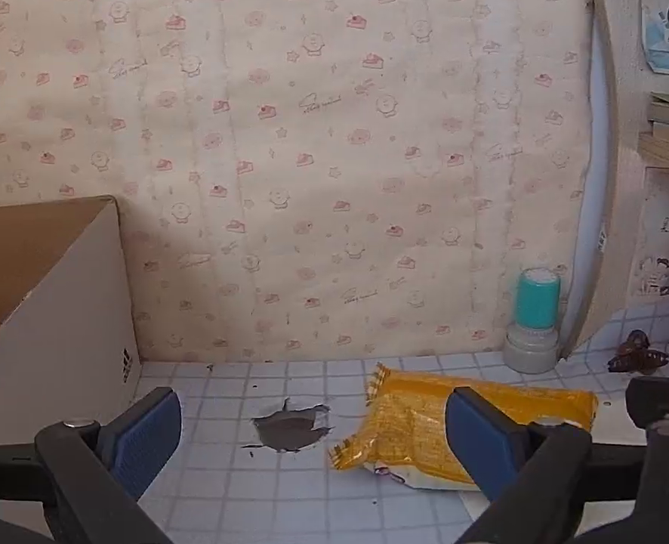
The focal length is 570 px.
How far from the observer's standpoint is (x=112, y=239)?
0.992 feet

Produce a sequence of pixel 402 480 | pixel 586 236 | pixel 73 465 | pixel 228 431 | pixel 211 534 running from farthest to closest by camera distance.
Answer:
pixel 586 236
pixel 228 431
pixel 402 480
pixel 211 534
pixel 73 465

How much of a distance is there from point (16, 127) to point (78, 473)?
286mm

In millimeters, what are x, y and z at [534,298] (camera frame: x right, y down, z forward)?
(122, 16, 328)

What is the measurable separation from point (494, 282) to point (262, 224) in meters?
0.150

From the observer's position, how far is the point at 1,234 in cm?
30.1

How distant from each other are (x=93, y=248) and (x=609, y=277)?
0.986ft

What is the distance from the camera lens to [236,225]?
12.80 inches

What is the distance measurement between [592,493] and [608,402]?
0.813 ft

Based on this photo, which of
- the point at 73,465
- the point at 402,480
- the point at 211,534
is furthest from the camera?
the point at 402,480

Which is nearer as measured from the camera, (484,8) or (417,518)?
(417,518)

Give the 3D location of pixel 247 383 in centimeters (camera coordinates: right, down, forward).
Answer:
(-5.4, 7.0, 34.3)

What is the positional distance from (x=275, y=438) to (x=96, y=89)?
0.219 metres

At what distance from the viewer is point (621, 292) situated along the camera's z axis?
1.075 feet

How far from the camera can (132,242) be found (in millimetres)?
329

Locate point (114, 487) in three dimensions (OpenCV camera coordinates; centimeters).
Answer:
(-3.3, 3.3, 7.5)

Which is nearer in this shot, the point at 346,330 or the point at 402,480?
the point at 402,480

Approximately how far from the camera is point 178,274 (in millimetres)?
340

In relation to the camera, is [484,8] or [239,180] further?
[239,180]

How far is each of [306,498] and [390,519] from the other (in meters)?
0.042

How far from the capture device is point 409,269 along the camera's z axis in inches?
13.54

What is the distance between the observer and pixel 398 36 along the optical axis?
282 mm

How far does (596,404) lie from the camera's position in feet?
0.822
